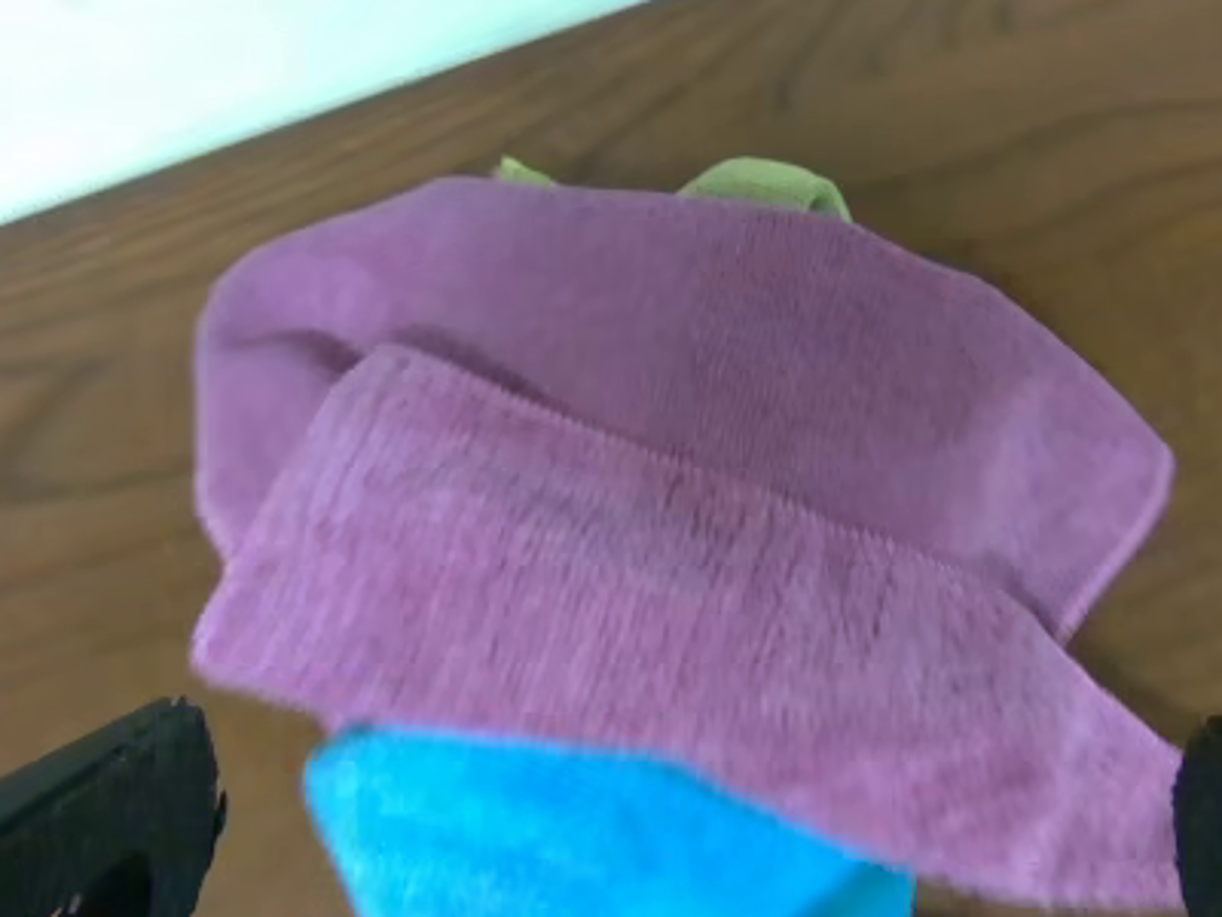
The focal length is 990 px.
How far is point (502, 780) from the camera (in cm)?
22.8
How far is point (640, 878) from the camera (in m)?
0.230
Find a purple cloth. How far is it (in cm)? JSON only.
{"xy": [679, 490], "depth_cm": 22.1}
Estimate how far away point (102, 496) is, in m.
0.303
